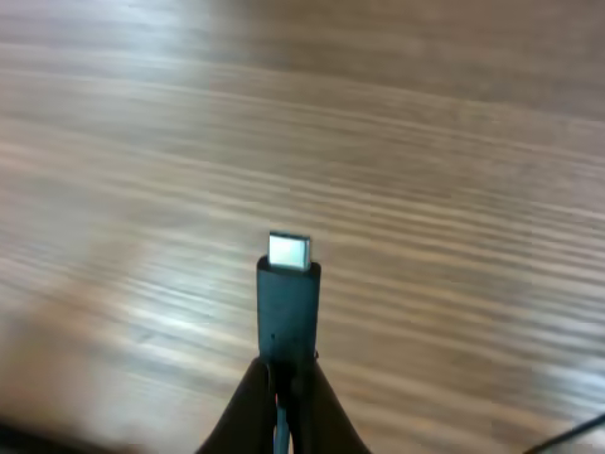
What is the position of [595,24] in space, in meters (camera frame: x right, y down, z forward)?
(0.104, -0.072, 0.148)

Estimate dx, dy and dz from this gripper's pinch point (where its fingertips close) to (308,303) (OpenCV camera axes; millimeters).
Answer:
(5, -19, -10)

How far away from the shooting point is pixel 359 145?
176mm

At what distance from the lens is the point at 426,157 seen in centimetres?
17.3

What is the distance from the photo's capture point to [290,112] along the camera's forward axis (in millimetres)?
177

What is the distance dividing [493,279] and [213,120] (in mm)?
144

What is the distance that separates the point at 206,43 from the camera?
0.174 metres

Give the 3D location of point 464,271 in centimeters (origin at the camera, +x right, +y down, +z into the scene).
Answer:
(7.2, 2.0, 18.6)

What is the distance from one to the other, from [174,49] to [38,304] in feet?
0.578

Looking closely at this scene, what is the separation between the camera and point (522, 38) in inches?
6.02

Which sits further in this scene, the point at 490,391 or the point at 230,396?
the point at 230,396

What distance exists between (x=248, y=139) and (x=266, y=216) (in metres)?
0.037

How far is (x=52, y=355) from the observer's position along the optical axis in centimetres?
25.4

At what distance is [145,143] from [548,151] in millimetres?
176

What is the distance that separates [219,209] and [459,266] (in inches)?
4.49

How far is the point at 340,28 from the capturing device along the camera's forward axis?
0.163 m

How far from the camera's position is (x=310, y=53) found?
0.168 metres

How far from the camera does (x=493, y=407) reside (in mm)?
206

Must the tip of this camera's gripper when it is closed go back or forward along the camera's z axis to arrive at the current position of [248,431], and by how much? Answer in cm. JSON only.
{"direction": "back", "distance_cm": 3.4}

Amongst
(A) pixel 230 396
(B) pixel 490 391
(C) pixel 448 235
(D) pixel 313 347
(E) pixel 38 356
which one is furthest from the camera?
(E) pixel 38 356

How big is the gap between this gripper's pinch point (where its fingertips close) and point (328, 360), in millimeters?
126

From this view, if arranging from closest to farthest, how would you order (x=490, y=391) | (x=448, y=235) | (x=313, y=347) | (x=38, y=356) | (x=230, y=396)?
1. (x=313, y=347)
2. (x=448, y=235)
3. (x=490, y=391)
4. (x=230, y=396)
5. (x=38, y=356)

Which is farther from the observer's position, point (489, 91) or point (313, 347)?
point (489, 91)

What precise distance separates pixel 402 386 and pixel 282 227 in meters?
0.103

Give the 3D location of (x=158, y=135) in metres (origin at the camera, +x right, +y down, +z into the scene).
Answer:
(-0.069, -0.044, 0.192)

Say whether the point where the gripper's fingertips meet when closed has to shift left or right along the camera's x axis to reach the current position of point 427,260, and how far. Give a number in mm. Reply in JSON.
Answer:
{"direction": "right", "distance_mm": 61}

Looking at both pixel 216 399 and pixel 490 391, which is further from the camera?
pixel 216 399
